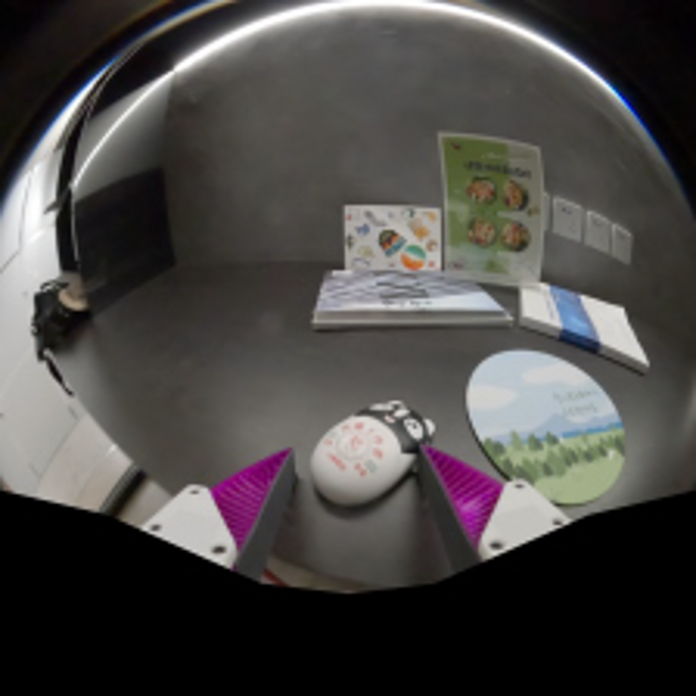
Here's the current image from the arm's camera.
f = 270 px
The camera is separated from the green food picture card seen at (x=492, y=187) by 395 mm.
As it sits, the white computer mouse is 47 mm tall.
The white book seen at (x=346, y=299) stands 18 mm high.
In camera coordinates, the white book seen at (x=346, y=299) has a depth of 427 mm.
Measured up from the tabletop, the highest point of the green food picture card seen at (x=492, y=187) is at 306 mm.
